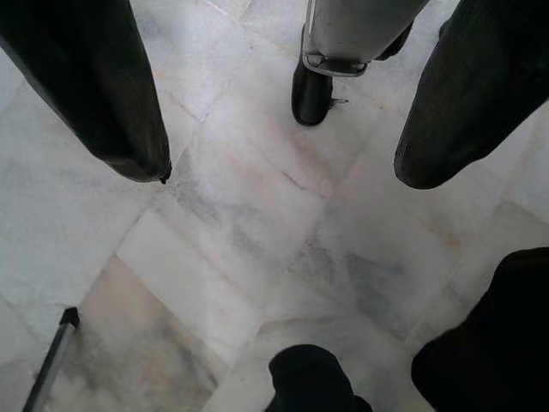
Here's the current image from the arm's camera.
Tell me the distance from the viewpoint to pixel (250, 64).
60.3 centimetres
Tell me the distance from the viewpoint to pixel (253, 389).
63.2 centimetres
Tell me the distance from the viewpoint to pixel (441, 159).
8.3 centimetres
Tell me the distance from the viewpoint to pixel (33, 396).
54.5 centimetres
